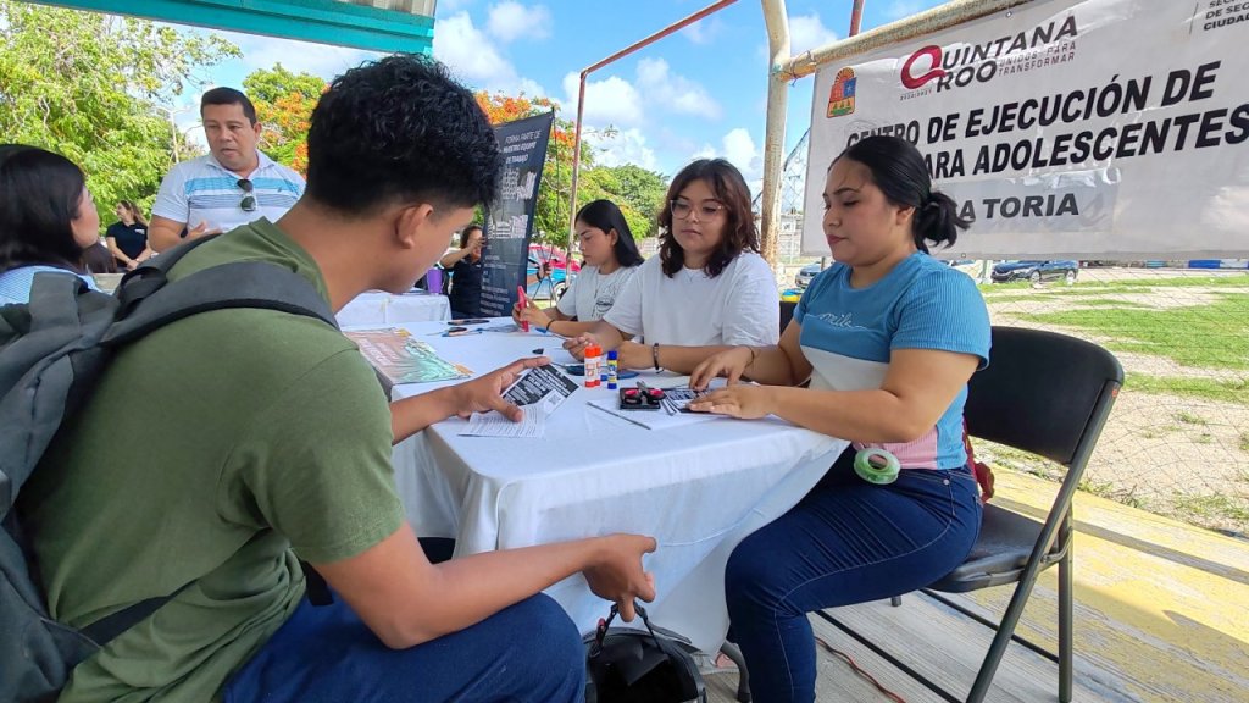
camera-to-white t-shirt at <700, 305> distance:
1827 millimetres.
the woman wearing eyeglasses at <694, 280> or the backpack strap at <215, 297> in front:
The backpack strap.
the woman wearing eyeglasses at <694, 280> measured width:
352 millimetres.
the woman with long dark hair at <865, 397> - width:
432 millimetres.
